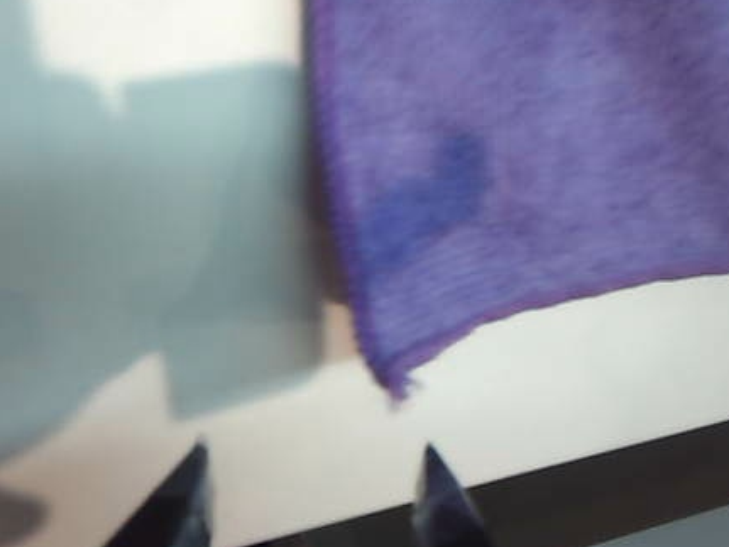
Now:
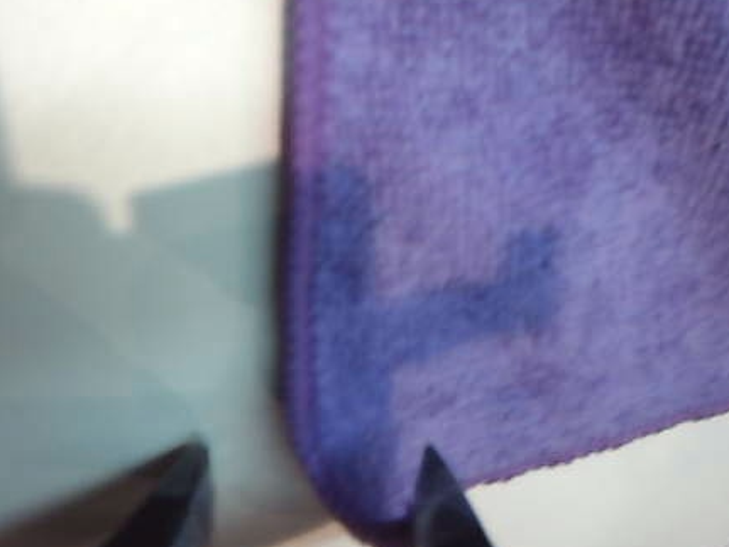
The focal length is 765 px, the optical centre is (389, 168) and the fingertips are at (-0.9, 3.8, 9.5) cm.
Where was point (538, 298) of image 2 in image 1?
[515, 142]
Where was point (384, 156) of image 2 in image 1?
[379, 6]
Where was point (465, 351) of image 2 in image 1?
[455, 187]
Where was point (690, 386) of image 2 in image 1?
[662, 246]
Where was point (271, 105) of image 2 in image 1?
out of view
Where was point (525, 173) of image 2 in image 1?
[497, 29]
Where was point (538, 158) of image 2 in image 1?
[508, 19]
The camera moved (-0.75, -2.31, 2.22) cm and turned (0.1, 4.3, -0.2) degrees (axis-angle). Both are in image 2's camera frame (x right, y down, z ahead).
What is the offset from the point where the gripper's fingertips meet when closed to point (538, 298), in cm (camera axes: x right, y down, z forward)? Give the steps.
Match in image 1: (515, 142)
Lens distortion: small
Without the rotation = (515, 142) rotated by (-0.1, -4.3, 0.2) degrees = (457, 144)
Shift in y = 144 - 298 = -154 px
Pixels from centre = 144 - 168 = -24 px
Depth = (focal length * move down - pixels from centre * move ahead) / shift = (765 * (-2.31) - (-24) * 2.22) / (-154) = (-1767.15 - (-53.28)) / (-154) = -1713.87 / (-154) = 11.1 cm
Right of the camera = (x - centre x) * depth / focal length = (538 - 389) * 11.1 / 765 = 2.2 cm
Down from the camera = (y - centre y) * depth / focal length = (298 - 168) * 11.1 / 765 = 1.9 cm
From the fingertips = (right, down, depth) - fingertips = (2.2, 1.9, 11.1) - (-0.9, 3.8, 9.5) = (3.1, -1.9, 1.6) cm
Would closing now pinch that exact spot? no
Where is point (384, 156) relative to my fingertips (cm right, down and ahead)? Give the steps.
Match in image 1: (379, 6)
Lens distortion: small
Without the rotation = (379, 6) rotated by (-0.1, -4.3, 0.2) degrees = (322, 7)
Shift in y = 7 - 156 = -149 px
Pixels from centre = 7 - 168 = -161 px
Depth = (focal length * move down - pixels from centre * move ahead) / shift = (765 * (-2.31) - (-161) * 2.22) / (-149) = (-1767.15 - (-357.42)) / (-149) = -1409.73 / (-149) = 9.5 cm
Right of the camera = (x - centre x) * depth / focal length = (384 - 389) * 9.5 / 765 = -0.1 cm
Down from the camera = (y - centre y) * depth / focal length = (156 - 168) * 9.5 / 765 = -0.1 cm
From the fingertips = (right, down, depth) - fingertips = (-0.1, -0.1, 9.5) - (-0.9, 3.8, 9.5) = (0.8, -3.9, 0.0) cm
Would closing now pinch that exact spot? no
